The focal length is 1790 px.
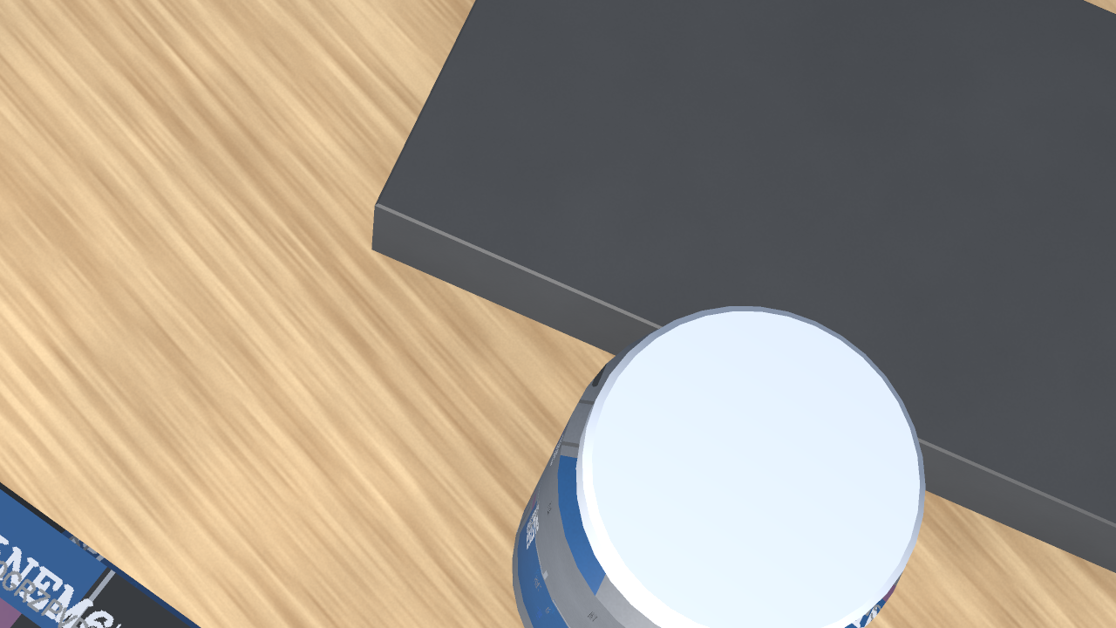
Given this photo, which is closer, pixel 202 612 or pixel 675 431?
pixel 675 431

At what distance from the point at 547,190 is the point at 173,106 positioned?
0.130 meters

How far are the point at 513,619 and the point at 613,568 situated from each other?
0.448ft

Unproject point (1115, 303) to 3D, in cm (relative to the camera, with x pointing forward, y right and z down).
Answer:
(55.4, 17.3, -0.3)

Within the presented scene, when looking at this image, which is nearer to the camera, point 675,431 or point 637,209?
point 675,431

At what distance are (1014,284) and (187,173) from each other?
263mm

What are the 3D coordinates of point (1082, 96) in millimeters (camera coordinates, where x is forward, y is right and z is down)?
(576, 169, -70)

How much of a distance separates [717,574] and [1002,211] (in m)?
0.203

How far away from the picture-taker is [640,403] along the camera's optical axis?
421mm

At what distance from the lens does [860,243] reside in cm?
55.0

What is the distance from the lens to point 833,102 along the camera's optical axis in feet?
1.851

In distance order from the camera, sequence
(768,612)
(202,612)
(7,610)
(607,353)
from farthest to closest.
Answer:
(607,353)
(202,612)
(768,612)
(7,610)

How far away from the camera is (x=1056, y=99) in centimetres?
57.4

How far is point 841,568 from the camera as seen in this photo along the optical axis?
41.4 centimetres

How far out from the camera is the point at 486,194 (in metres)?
0.540

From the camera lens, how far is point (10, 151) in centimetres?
56.8

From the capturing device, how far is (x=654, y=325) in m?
0.534

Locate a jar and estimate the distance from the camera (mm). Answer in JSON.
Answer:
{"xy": [724, 485], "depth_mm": 417}
